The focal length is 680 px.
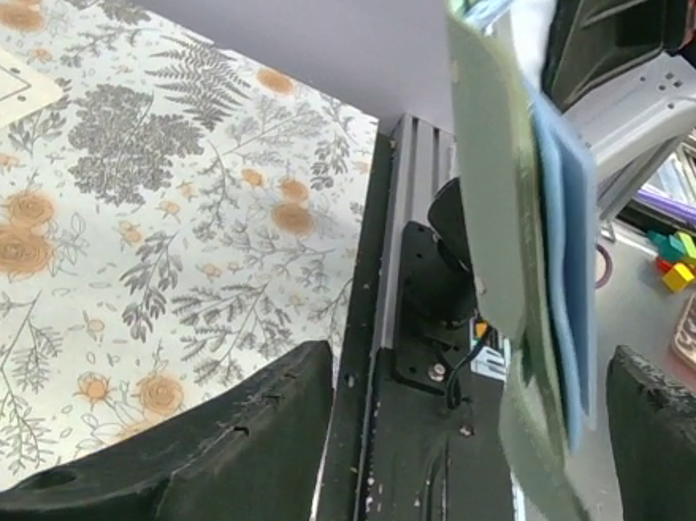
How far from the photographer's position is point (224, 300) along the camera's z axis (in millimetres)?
537

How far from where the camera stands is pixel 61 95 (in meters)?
0.620

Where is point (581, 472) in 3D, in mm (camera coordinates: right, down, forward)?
(197, 181, 551)

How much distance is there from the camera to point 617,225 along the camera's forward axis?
2.895ft

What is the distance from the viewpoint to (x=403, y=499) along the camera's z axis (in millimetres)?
473

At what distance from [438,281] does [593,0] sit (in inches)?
14.38

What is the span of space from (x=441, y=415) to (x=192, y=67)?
17.18 inches

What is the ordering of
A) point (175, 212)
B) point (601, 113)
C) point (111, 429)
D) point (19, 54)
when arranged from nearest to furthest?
1. point (111, 429)
2. point (601, 113)
3. point (175, 212)
4. point (19, 54)

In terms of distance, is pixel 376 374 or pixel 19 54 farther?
pixel 19 54

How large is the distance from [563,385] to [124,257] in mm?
447

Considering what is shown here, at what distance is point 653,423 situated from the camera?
0.098 metres

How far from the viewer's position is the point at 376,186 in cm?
72.2

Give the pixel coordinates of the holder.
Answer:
[504, 124]

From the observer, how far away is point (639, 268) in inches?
32.54

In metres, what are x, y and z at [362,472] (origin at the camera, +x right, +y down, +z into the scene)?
(0.011, 0.148, 0.479)

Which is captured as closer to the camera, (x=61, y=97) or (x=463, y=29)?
(x=463, y=29)

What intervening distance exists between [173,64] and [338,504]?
1.543 ft

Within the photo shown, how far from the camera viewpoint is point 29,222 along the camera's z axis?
0.519 metres
